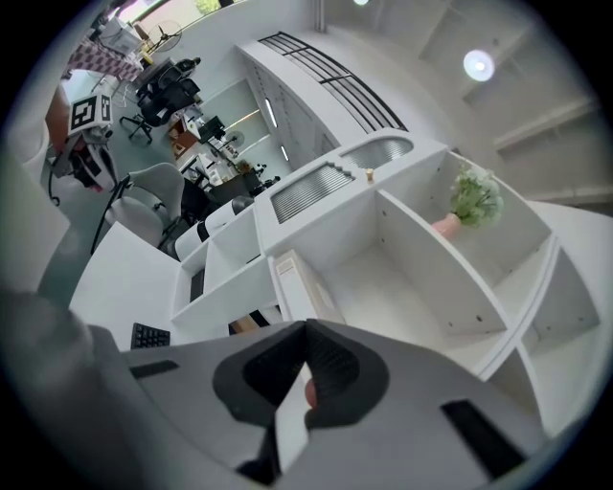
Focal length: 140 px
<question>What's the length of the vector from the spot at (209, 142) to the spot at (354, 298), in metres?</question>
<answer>6.322 metres</answer>
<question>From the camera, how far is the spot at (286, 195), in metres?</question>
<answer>0.456 metres</answer>
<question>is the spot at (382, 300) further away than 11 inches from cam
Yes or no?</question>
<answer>yes</answer>
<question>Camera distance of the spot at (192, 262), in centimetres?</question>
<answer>59.2 centimetres</answer>
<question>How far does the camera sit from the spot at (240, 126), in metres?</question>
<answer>4.660 metres</answer>
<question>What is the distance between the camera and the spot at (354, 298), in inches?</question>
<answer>17.3 inches</answer>
